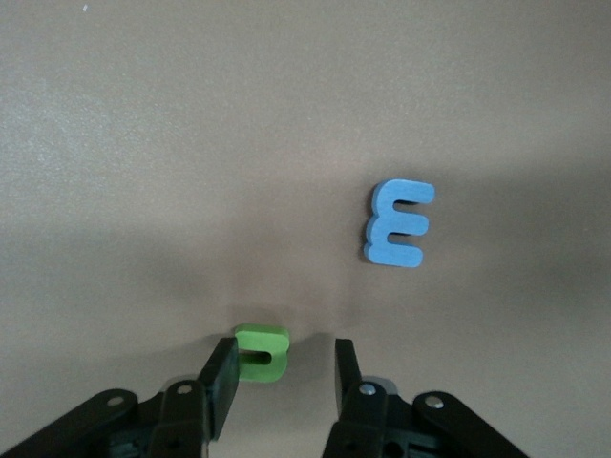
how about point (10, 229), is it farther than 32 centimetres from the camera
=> nope
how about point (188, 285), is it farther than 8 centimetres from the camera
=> yep
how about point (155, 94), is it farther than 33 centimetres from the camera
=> nope
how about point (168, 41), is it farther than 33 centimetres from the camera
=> nope
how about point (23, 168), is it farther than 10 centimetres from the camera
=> yep
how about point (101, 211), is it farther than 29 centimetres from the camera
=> nope
